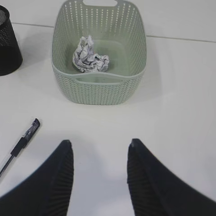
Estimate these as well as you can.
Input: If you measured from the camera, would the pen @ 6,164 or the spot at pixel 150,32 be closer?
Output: The pen @ 6,164.
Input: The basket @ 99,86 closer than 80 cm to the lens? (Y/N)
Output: Y.
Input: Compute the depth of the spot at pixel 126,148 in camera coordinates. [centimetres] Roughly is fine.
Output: Roughly 36 cm.
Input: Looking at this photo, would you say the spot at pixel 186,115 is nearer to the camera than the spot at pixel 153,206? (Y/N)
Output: N.
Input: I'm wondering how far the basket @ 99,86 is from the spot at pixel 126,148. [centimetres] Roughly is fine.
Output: Roughly 11 cm.
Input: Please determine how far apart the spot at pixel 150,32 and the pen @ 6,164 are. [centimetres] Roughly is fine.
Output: Roughly 41 cm.
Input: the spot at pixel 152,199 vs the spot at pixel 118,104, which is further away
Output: The spot at pixel 118,104.
